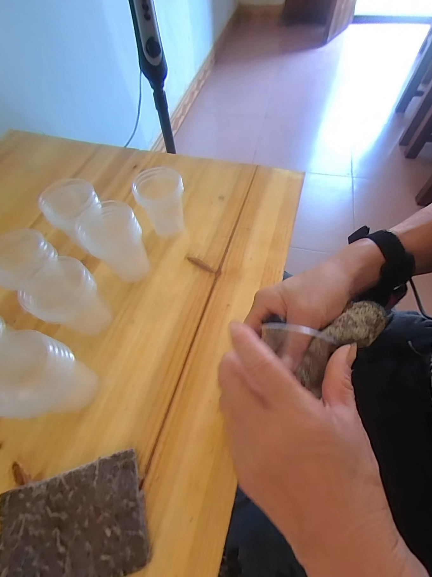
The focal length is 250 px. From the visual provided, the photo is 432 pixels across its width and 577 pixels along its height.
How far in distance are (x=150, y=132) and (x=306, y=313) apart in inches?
46.98

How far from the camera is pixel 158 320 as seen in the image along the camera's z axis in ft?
1.042

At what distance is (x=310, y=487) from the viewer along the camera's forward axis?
14.2cm

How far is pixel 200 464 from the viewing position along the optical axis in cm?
24.2

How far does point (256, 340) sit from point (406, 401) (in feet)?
0.594

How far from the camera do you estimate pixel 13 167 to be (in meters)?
0.494

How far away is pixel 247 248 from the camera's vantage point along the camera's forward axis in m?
0.363

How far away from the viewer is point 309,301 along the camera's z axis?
0.222m

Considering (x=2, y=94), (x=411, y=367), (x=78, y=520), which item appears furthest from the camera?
(x=2, y=94)

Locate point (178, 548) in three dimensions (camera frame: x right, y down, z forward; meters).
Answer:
(-0.032, 0.221, 0.216)

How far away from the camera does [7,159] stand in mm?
498

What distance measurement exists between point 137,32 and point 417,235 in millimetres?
795

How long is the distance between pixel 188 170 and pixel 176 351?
0.325 m

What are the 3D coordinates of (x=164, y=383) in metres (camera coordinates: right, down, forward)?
(-0.058, 0.105, 0.282)

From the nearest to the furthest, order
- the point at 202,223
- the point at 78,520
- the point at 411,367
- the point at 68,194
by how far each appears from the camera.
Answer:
the point at 78,520 → the point at 411,367 → the point at 68,194 → the point at 202,223

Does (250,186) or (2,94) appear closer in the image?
(250,186)

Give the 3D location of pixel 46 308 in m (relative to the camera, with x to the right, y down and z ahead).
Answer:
(-0.186, 0.022, 0.279)

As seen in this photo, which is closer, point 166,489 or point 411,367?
point 166,489

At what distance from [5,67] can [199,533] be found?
118.8cm

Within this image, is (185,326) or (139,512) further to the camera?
(185,326)

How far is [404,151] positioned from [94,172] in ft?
5.488

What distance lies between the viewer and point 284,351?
0.693 feet

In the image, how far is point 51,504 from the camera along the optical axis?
0.228m
